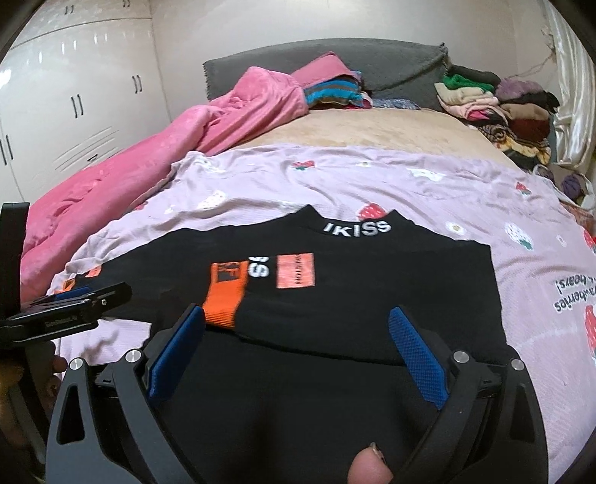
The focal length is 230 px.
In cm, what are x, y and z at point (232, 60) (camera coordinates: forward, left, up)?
(159.7, 60.2, 166.0)

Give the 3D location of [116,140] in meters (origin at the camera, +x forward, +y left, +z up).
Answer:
(1.603, 1.768, 0.994)

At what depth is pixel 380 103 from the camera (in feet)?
4.602

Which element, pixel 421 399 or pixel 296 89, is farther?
pixel 296 89

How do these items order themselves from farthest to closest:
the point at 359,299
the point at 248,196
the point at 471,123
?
the point at 471,123 → the point at 248,196 → the point at 359,299

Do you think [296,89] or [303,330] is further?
[296,89]

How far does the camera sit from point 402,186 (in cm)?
41.7

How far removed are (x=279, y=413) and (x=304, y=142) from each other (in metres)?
0.796

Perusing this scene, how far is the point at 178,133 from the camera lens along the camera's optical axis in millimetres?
666

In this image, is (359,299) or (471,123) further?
(471,123)

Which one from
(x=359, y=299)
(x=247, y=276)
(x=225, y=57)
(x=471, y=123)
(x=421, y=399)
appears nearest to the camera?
(x=421, y=399)

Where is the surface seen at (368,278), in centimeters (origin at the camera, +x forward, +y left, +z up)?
(24.6, -7.8, -4.0)

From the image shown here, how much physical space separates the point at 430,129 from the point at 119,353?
4.145 feet

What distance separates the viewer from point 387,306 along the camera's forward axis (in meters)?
0.215

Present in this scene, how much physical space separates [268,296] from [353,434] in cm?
15.9

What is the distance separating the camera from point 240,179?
0.486 metres

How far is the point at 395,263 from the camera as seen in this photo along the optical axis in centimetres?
25.7

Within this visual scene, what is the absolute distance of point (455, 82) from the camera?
1.019m

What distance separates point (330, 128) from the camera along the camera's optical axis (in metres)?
0.914

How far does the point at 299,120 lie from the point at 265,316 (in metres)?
1.168

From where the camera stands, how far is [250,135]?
0.914 metres

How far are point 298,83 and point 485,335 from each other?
5.578ft

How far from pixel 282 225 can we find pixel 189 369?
0.742ft
